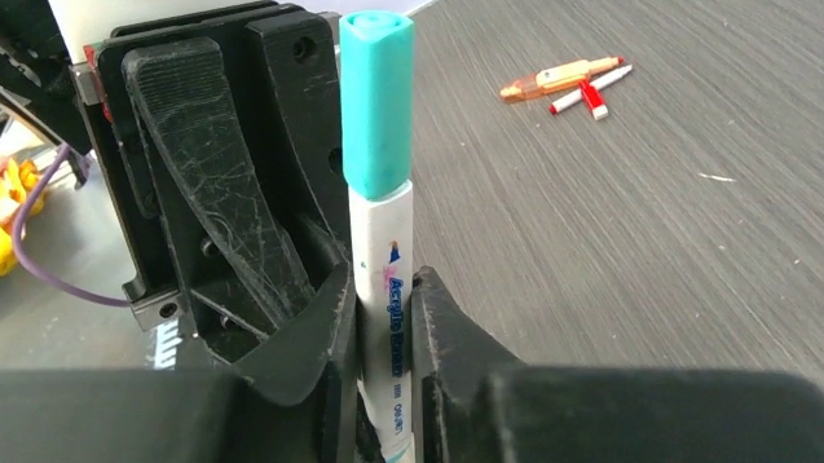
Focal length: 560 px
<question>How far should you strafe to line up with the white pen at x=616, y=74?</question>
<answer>Right 20.6 cm.</answer>
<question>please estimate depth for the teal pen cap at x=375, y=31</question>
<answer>Around 8.5 cm.</answer>
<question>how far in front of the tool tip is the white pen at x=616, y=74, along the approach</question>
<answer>Around 33.6 cm.</answer>
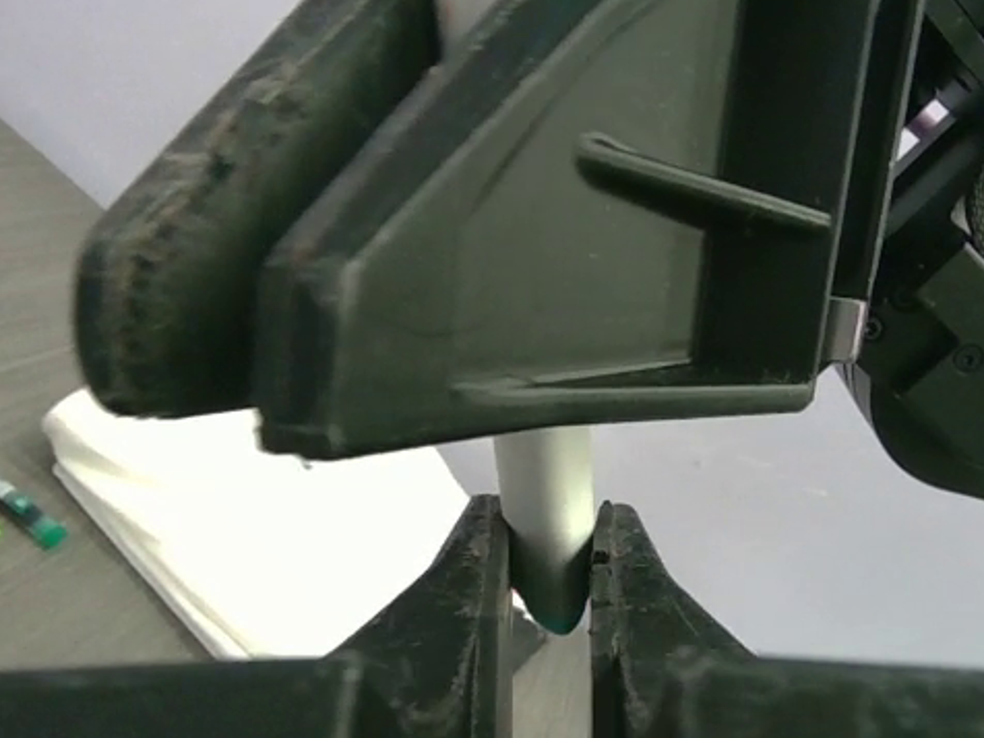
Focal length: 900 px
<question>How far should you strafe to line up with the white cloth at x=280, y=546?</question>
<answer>Left 13.4 cm.</answer>
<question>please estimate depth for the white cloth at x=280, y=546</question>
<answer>Around 43.3 cm.</answer>
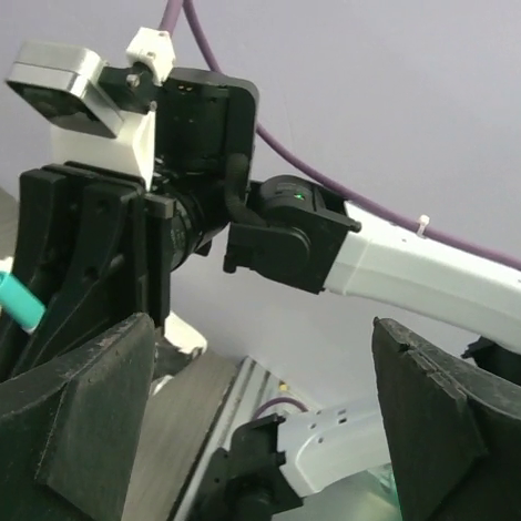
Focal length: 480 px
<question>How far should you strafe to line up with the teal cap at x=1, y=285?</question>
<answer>Left 11.6 cm.</answer>
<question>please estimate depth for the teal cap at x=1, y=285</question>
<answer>Around 21.0 cm.</answer>
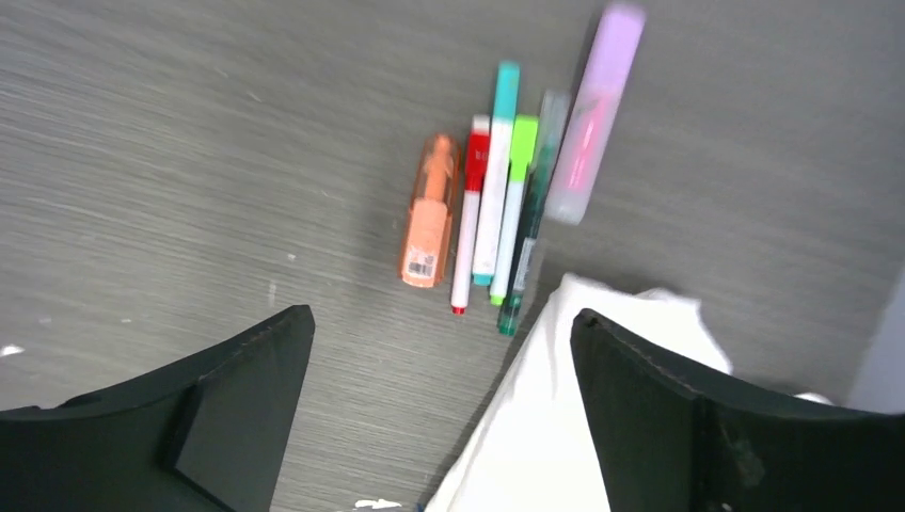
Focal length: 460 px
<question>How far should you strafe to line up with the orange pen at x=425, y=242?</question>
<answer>Left 0.9 cm.</answer>
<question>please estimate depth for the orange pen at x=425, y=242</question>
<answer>Around 25.8 cm.</answer>
